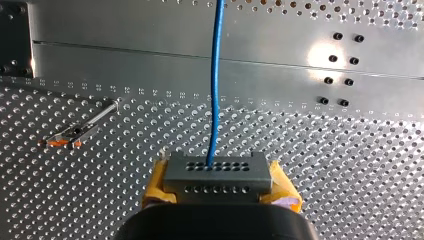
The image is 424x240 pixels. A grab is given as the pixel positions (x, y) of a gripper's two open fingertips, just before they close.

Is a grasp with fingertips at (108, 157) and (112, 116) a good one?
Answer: No

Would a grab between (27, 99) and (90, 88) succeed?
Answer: No

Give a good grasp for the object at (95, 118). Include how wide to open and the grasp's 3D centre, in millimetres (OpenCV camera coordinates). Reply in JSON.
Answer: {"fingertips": [[72, 119], [77, 148]], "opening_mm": 32, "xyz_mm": [-144, 6, 314]}

